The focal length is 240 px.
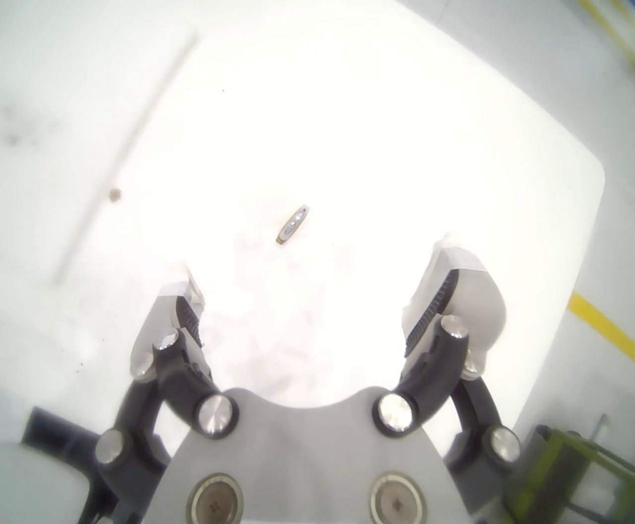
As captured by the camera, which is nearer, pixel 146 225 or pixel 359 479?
pixel 359 479

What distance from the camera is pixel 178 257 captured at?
23.9 centimetres

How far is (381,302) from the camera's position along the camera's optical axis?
0.905 feet

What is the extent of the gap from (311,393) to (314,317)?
0.087m

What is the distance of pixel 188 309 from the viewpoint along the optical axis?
10.0 centimetres

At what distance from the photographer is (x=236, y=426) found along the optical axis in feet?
0.185

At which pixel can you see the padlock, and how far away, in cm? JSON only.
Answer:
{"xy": [293, 225], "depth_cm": 25.0}

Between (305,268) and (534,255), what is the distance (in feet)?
1.007

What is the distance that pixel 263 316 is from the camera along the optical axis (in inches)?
10.04

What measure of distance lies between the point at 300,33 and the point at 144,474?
13.91 inches

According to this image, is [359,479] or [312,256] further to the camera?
[312,256]

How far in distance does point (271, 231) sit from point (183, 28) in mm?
228

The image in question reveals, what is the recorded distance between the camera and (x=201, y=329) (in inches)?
9.62

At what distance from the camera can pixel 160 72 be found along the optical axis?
228 millimetres

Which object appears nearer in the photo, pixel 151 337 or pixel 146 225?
pixel 151 337

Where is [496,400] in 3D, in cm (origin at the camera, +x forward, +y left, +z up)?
(30.5, -24.3, -20.0)

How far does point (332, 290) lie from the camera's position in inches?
10.48

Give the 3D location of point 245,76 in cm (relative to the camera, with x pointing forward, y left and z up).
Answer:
(24.3, 7.3, 18.1)
